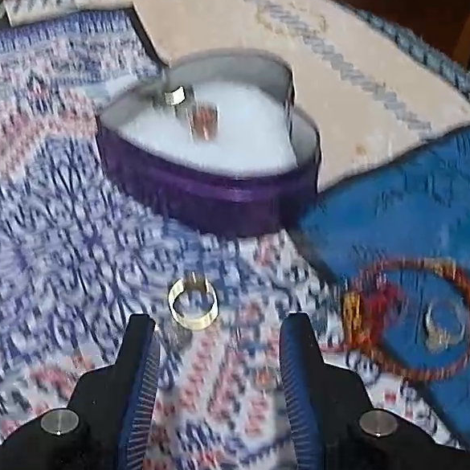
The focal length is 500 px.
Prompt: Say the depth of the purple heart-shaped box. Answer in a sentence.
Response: Looking through the camera, the purple heart-shaped box is about 0.199 m away.

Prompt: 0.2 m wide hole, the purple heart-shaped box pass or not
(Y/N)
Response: Y

